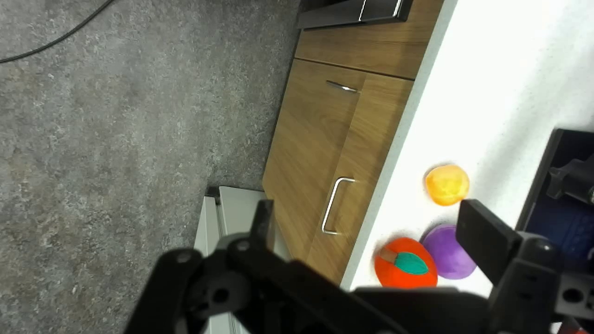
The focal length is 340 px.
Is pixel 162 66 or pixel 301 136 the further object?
pixel 162 66

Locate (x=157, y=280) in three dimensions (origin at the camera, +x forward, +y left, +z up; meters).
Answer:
(0.098, 0.040, -0.033)

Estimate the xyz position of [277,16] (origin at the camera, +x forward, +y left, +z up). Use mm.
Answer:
(1153, 68, 511)

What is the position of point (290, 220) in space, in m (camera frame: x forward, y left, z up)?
(0.840, 0.018, -0.130)

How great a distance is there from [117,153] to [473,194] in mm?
1129

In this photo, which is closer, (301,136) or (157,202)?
(301,136)

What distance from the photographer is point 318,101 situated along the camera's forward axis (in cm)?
80.9

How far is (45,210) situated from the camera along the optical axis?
3.971ft

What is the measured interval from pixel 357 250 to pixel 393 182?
122 mm

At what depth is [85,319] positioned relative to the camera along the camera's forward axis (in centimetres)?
140.1

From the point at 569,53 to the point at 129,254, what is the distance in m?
1.438

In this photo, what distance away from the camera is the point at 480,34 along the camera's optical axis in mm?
419

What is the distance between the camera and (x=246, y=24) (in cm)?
113.5

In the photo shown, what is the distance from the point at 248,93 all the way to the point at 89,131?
1.798 feet

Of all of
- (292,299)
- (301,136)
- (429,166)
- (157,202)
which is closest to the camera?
(292,299)

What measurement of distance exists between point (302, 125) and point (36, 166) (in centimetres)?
93.7

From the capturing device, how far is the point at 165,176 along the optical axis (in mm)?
1253

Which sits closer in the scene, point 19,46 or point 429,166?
point 429,166

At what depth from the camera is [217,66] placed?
45.61 inches

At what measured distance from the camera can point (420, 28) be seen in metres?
0.475

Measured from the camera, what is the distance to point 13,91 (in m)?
1.055

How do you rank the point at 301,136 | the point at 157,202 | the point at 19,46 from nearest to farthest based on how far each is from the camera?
the point at 301,136, the point at 19,46, the point at 157,202

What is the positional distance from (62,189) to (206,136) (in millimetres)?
531
